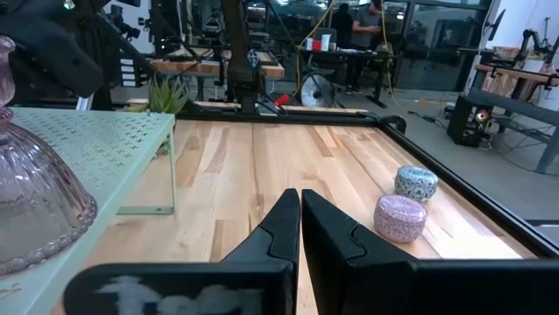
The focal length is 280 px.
What depth does the camera see the spot at (270, 198) at (millimeters)?
434 mm
Has the spot at (387, 71) got more than 7000 mm of space between it and the camera? (yes/no)
no
Looking at this photo, what's the depth of the spot at (416, 21) (millimeters)?
4497 mm
Is the spot at (401, 164) at a shallower depth than the spot at (555, 206)? (yes/no)
yes
I'd like the distance from the camera to the spot at (204, 227). Use millimeters.
360 mm
